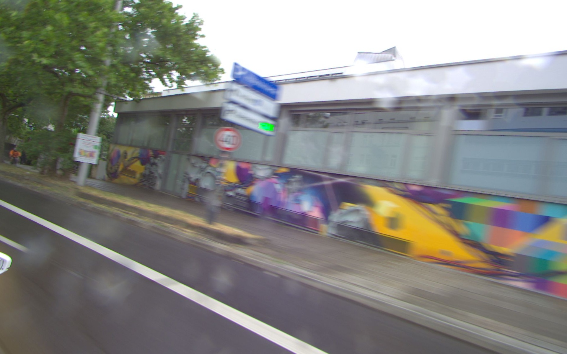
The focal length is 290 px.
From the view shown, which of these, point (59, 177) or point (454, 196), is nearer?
point (454, 196)

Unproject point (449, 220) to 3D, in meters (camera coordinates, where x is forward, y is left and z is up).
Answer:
(8.14, -4.59, -0.96)

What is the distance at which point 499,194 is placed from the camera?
748cm

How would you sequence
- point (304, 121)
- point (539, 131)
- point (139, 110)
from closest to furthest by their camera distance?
point (539, 131), point (304, 121), point (139, 110)

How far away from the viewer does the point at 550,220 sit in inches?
269

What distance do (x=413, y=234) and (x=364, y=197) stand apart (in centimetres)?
189

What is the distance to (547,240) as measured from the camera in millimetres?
6813

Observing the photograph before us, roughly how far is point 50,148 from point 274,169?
33.7 ft

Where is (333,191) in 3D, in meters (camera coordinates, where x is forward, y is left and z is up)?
(10.57, -1.77, -0.24)

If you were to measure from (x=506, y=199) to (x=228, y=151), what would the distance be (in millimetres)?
7184

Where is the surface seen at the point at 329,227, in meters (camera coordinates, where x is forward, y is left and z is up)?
(10.50, -1.60, -1.48)

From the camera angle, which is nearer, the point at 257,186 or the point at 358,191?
the point at 358,191

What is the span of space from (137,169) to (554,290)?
22.4 m

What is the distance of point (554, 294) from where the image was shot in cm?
664

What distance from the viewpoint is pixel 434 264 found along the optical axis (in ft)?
26.9

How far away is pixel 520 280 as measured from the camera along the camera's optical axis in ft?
23.1

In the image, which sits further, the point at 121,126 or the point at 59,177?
the point at 121,126

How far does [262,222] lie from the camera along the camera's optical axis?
11.8 m

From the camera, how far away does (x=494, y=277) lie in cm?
733

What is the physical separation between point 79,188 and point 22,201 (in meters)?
3.08

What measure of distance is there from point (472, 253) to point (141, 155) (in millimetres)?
20602

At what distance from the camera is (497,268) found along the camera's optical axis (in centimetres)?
730

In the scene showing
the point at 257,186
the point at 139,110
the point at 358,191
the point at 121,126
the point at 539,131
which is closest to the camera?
the point at 539,131
